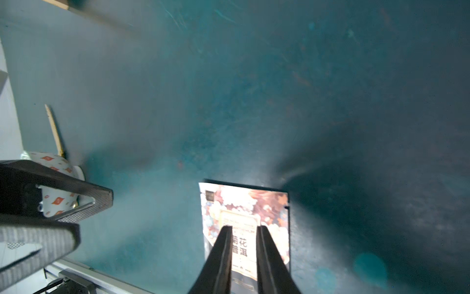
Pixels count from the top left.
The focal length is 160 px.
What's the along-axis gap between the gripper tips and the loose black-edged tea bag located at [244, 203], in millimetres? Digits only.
33

